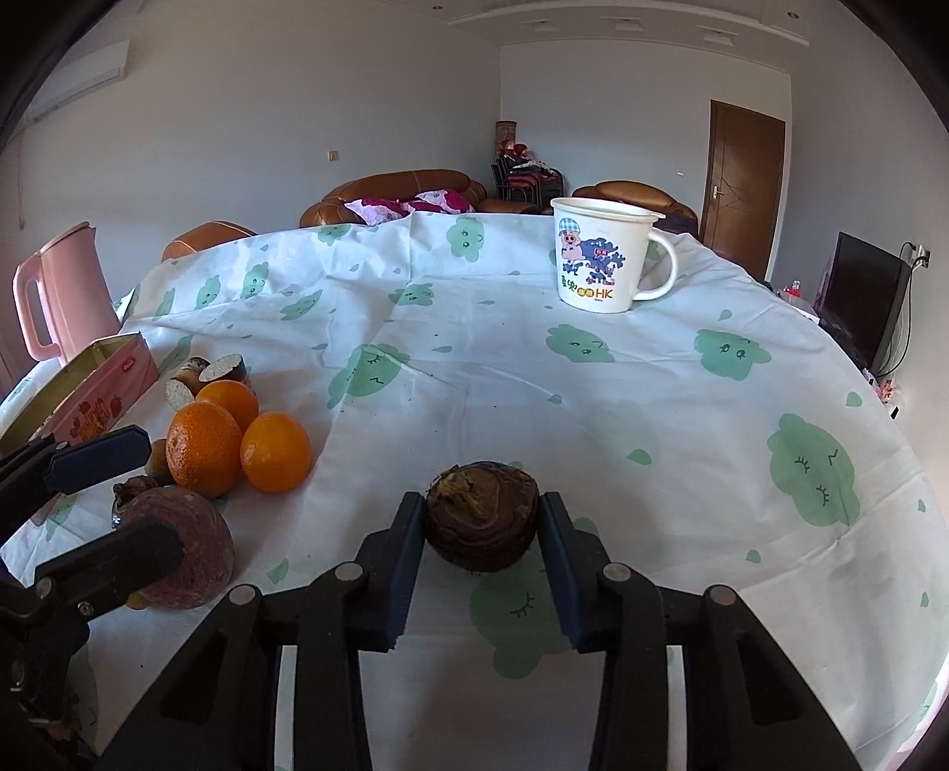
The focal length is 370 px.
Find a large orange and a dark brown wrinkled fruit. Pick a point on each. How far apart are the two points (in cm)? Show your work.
Large orange: pixel (274, 448), depth ≈ 14.1 cm
Dark brown wrinkled fruit: pixel (479, 523), depth ≈ 10.3 cm
Gap in the image plane ≈ 9.1 cm
Depth gap = 14.1 − 10.3 = 3.8 cm
Distance = √(gap in the image plane² + depth gap²) = √(9.1² + 3.8²) = 9.9 cm
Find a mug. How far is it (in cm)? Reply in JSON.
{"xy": [604, 239], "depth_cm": 26.5}
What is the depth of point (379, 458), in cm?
16.9
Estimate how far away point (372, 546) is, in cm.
9.0
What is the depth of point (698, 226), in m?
3.125
